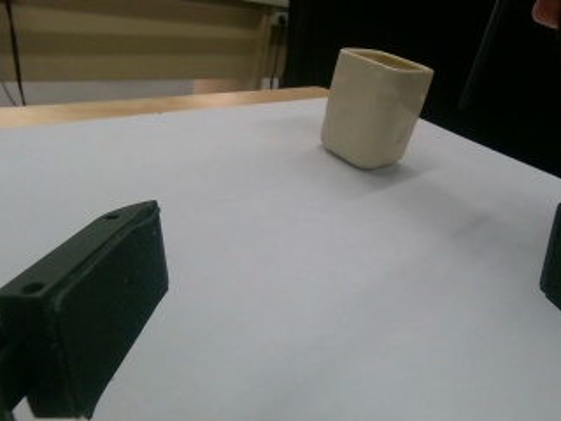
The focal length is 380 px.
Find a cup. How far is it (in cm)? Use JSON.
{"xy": [379, 86], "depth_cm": 36.3}
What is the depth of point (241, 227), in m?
0.282
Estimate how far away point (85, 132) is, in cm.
35.1
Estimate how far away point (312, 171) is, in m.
0.385
